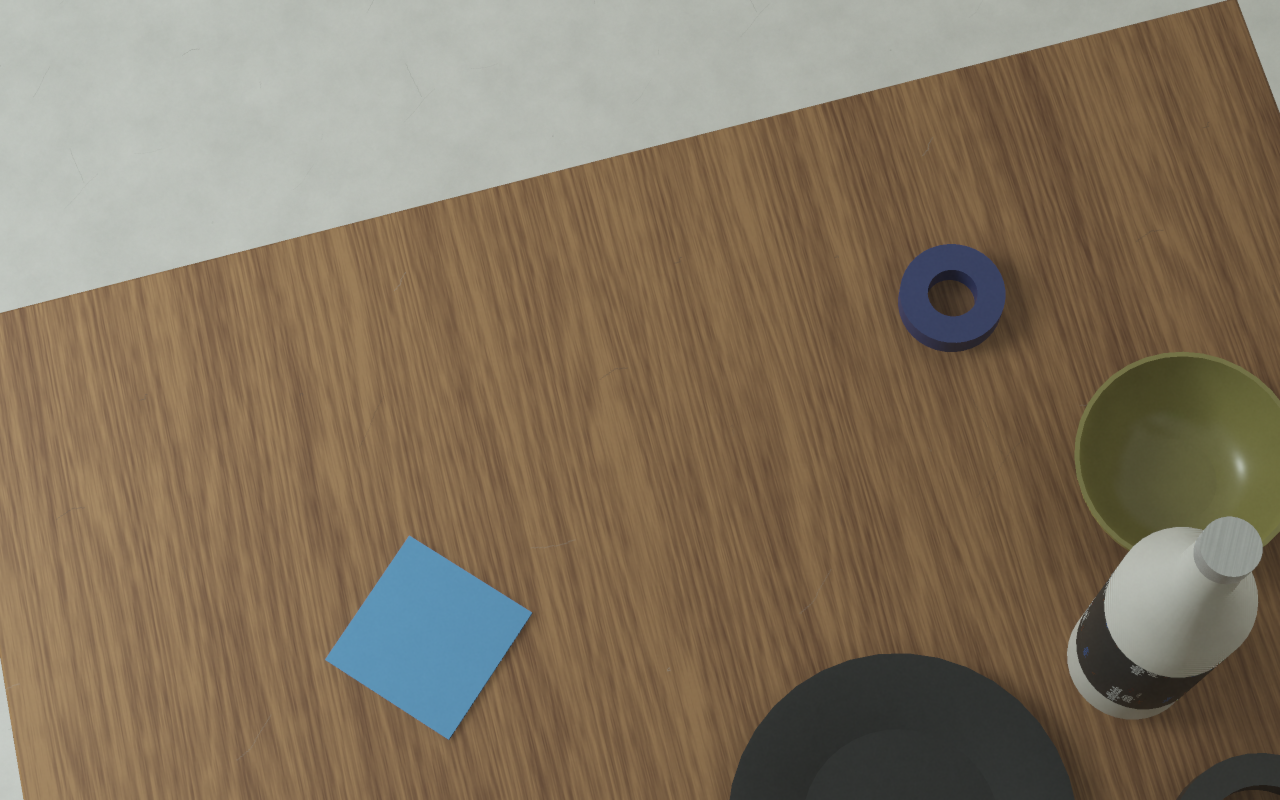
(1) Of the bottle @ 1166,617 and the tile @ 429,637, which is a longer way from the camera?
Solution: the tile
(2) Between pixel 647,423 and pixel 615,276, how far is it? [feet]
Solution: 0.3 feet
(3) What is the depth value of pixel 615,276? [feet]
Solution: 4.7 feet
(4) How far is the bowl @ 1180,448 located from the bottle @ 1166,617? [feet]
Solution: 0.9 feet
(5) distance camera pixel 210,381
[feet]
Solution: 4.7 feet
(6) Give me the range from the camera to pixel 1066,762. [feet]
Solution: 4.3 feet
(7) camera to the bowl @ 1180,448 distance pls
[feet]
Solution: 4.5 feet
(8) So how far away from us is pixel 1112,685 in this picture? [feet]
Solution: 4.1 feet
